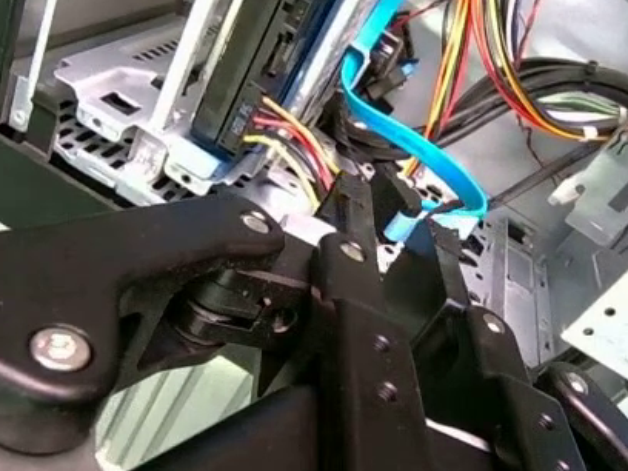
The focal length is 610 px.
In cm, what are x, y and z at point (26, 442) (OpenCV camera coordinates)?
(-3.0, 2.2, 6.4)

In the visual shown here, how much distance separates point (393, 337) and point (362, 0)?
135 mm

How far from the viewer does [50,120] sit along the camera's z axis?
0.208 m

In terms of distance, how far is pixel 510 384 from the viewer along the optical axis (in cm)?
9.8

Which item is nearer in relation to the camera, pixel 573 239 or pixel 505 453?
pixel 505 453

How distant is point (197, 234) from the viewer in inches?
3.92

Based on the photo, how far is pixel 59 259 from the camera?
0.259ft

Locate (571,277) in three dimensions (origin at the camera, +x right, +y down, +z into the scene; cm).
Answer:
(13.0, 2.1, 29.9)

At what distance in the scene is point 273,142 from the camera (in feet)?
0.644

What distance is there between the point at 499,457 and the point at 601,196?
22.1 centimetres

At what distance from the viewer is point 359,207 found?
143mm

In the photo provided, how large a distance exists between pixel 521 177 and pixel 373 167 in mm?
97

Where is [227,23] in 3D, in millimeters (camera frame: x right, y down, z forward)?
(-27, -65, 194)

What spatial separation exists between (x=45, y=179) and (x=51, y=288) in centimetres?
15.4

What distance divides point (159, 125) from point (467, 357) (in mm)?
143

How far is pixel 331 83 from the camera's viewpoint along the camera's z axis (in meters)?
0.249

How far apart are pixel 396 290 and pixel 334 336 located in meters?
0.061

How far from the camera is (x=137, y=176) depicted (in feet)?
0.706

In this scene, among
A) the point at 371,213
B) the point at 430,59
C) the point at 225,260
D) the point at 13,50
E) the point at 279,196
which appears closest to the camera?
the point at 225,260

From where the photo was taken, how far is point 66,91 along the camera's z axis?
210 millimetres

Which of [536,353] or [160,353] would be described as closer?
[160,353]

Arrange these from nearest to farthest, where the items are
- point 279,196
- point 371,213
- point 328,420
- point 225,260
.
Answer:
point 328,420, point 225,260, point 371,213, point 279,196
